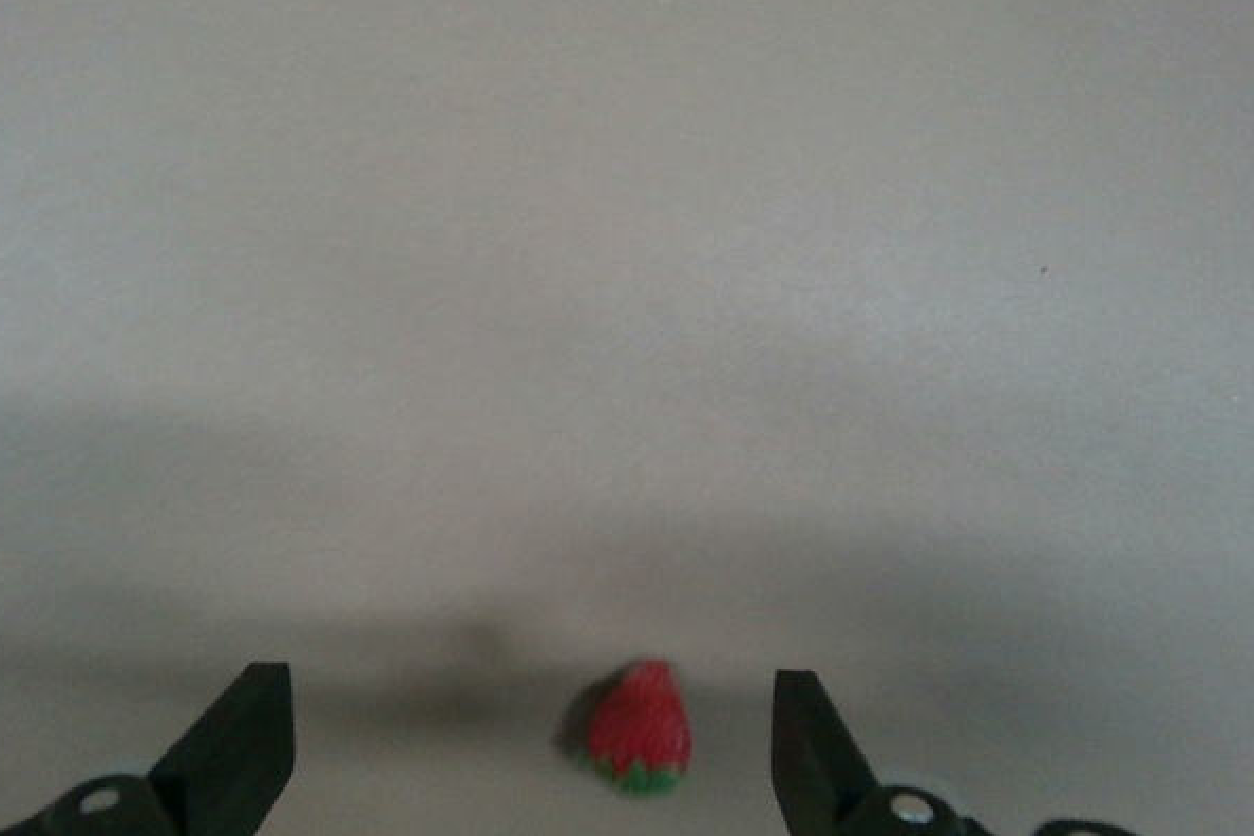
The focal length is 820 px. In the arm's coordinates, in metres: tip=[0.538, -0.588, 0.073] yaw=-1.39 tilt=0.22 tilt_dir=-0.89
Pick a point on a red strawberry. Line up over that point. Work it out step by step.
Red strawberry: pixel (636, 731)
Spot straight below the gripper: (499, 623)
Offset right in the picture ≈ 0.036 m
Offset up in the picture ≈ -0.027 m
Picture right, in the arm's axes = (cos(yaw), sin(yaw)) = (cos(-1.39), sin(-1.39)) = (0.180, -0.984)
Picture up, in the arm's axes = (-sin(yaw), cos(yaw)) = (0.984, 0.180)
Move = offset right × picture right + offset up × picture up = 0.036 × (0.180, -0.984) + (-0.027) × (0.984, 0.180) = (-0.020, -0.040) m
Goal = tip + move = (0.538, -0.588) + (-0.020, -0.040) = (0.518, -0.628) m
Distance to move = √((-0.020)² + (-0.040)²) = 0.045 m
Already lined up (within 0.02 m)? 0.045 ≥ 0.02, so no
